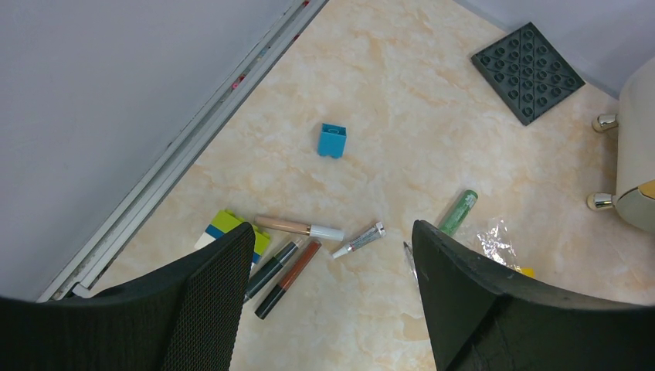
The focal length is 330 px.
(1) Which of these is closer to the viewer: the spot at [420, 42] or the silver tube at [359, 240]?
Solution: silver tube at [359, 240]
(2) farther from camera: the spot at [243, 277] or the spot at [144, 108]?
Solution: spot at [144, 108]
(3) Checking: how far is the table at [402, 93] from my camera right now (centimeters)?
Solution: 46.7
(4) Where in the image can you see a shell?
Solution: not in this picture
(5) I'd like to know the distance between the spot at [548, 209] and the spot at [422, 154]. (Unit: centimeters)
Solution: 18.6
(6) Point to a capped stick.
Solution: [297, 226]
